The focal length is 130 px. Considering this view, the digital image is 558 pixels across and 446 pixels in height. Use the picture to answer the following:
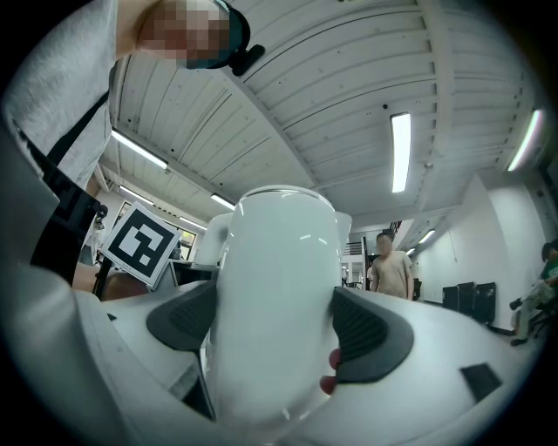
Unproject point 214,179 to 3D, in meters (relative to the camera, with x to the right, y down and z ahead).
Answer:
(-1.227, -0.886, 2.305)

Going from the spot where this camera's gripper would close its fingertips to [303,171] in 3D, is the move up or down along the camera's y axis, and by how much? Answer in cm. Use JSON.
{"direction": "up", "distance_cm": 78.8}

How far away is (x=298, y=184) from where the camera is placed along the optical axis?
2.219 metres

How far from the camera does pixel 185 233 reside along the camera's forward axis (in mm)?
4763

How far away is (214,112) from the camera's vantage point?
1.175 m

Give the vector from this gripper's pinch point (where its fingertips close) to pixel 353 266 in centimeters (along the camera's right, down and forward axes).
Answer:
(404.7, 219.8, 608.6)

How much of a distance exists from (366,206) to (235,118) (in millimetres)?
2821

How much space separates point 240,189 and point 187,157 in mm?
1153

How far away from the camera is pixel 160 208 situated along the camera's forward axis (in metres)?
3.908

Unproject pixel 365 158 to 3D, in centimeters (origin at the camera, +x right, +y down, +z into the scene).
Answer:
(122.2, -92.5, 149.2)

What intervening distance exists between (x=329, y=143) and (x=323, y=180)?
70.4cm

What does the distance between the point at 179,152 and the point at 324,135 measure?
2.250 m

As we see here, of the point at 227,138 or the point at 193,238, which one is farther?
the point at 193,238

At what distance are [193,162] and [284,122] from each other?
1.671m

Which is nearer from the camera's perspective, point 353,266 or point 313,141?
point 313,141

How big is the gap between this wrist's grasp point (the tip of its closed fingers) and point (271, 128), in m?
1.530

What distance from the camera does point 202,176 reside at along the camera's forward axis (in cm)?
224.2

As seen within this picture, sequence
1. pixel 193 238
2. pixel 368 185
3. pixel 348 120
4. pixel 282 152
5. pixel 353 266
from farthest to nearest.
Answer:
pixel 353 266 > pixel 193 238 > pixel 368 185 > pixel 282 152 > pixel 348 120

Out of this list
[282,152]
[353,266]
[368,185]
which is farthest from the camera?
[353,266]

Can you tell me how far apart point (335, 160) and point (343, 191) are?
2.428ft

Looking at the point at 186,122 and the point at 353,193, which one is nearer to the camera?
the point at 186,122

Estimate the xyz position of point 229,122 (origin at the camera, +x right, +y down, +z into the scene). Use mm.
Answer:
(-583, -1252, 1301)

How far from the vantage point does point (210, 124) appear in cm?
131.0

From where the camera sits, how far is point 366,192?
6.893ft

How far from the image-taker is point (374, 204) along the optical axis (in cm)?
236.6

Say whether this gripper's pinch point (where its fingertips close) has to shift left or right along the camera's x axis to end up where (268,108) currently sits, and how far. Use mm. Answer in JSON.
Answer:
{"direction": "left", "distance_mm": 85}

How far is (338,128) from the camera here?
4.013 feet
